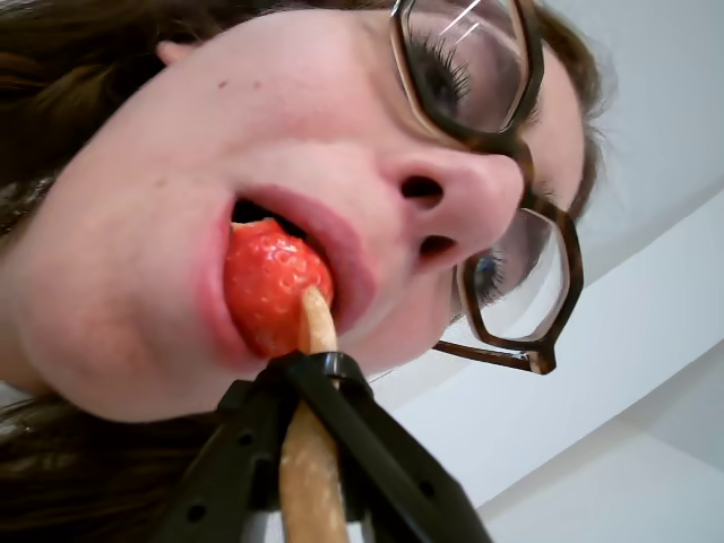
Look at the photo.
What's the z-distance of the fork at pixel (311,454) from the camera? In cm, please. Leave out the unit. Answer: 11.3
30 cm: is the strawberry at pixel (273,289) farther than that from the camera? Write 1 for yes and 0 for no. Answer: 0
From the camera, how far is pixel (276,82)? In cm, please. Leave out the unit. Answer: 19.5
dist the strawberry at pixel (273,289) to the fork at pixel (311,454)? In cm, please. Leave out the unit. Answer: 6.9
